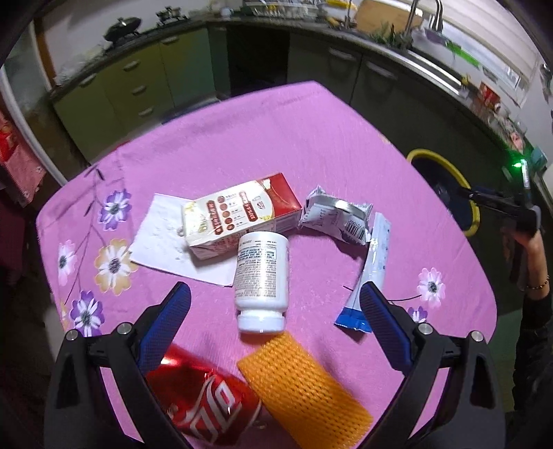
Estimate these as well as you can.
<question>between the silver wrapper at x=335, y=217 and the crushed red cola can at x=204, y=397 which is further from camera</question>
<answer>the silver wrapper</answer>
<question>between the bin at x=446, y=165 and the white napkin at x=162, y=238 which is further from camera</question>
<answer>the bin</answer>
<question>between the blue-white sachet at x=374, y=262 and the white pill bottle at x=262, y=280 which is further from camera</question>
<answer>the blue-white sachet</answer>
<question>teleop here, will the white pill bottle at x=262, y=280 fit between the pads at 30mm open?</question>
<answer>no</answer>
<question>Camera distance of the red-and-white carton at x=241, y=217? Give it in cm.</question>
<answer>around 19.9cm</answer>
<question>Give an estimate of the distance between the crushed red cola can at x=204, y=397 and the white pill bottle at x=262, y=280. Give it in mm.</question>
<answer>around 103mm</answer>
